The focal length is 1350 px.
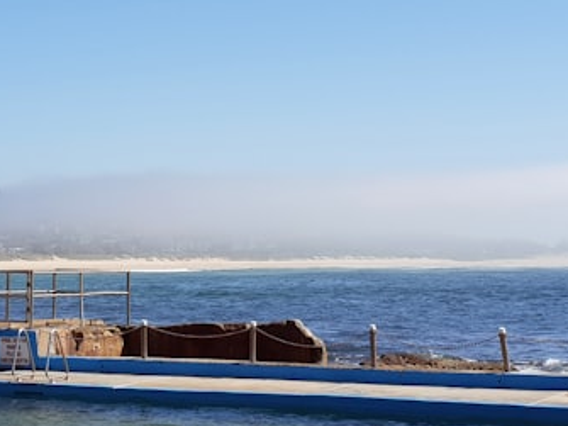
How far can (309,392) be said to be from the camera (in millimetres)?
21879

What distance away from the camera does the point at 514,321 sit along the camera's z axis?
73.8 m

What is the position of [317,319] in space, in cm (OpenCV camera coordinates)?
(167, 547, 6977)

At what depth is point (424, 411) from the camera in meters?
20.8

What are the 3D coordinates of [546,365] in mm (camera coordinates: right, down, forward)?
(7722, 4576, 41826)

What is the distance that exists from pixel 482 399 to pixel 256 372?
4.71 m

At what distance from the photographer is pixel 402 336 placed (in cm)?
5516

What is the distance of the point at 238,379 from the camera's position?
947 inches

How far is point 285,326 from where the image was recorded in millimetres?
30186

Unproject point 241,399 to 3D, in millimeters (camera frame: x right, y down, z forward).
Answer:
(-672, 2962, 21469)

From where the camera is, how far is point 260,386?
22.8 metres

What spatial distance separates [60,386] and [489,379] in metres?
7.27

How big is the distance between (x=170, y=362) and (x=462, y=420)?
6557mm

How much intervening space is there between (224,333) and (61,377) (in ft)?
21.3

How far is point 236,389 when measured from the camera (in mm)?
22323

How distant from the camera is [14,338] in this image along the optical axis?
83.3ft
